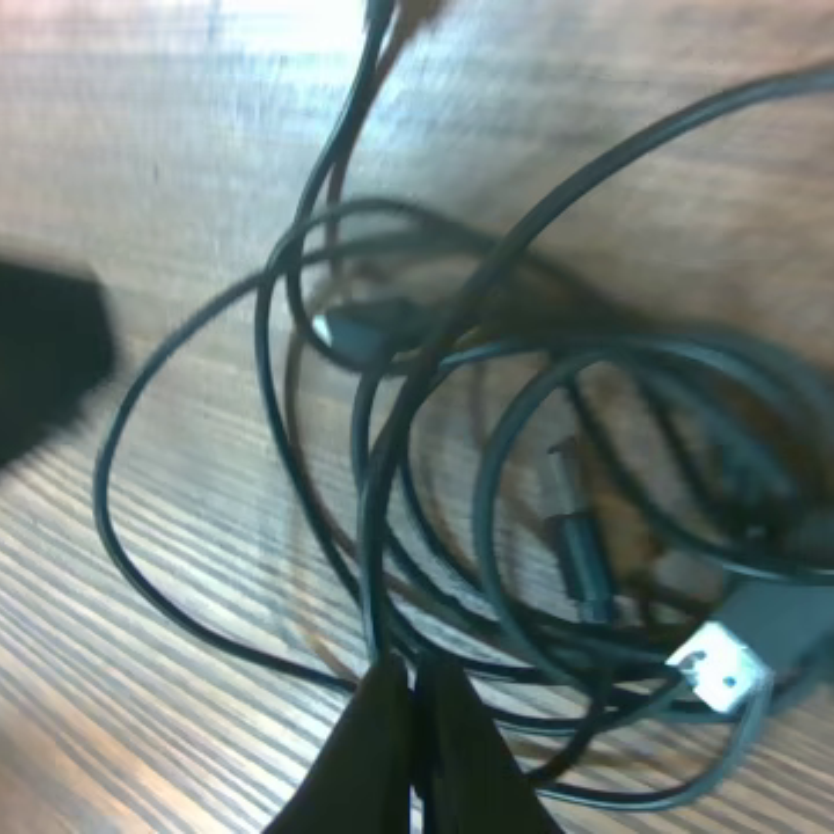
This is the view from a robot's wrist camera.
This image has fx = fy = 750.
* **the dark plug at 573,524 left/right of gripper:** right
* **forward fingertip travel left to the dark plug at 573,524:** 5.4 cm
